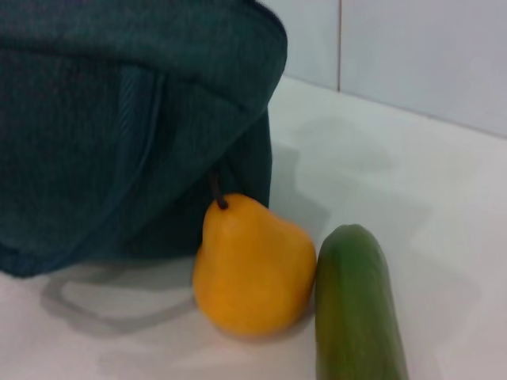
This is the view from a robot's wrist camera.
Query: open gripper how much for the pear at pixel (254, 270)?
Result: 6.5 cm
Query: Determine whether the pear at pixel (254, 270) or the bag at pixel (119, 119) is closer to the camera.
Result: the bag
